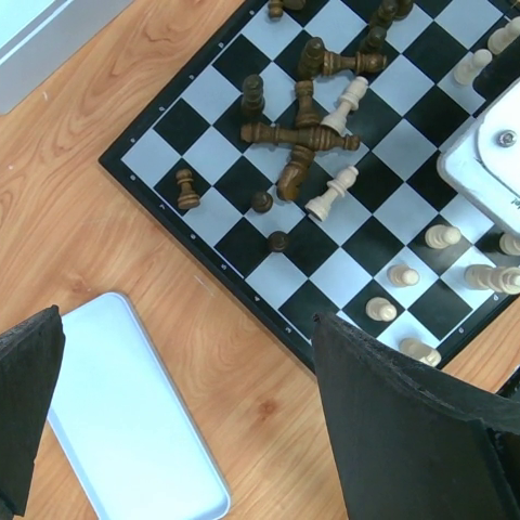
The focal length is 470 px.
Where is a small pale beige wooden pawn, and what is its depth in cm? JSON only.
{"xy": [442, 235], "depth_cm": 30.3}
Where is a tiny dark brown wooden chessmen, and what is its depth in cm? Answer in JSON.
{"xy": [187, 200], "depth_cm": 33.4}
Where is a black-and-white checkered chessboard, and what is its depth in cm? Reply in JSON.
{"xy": [306, 281], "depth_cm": 33.5}
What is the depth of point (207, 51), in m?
0.344
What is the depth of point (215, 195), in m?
0.344
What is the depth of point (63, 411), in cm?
37.3
